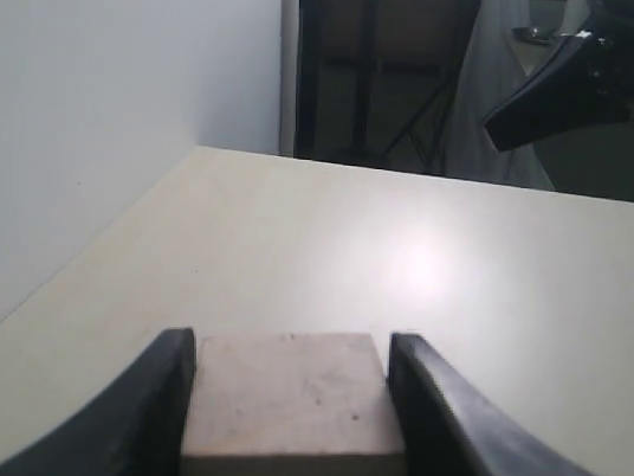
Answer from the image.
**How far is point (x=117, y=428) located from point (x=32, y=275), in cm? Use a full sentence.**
The distance separating point (x=117, y=428) and point (x=32, y=275) is roughly 57.6 centimeters.

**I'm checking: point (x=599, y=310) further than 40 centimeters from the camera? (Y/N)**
Y

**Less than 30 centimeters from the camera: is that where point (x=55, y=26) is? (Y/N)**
N

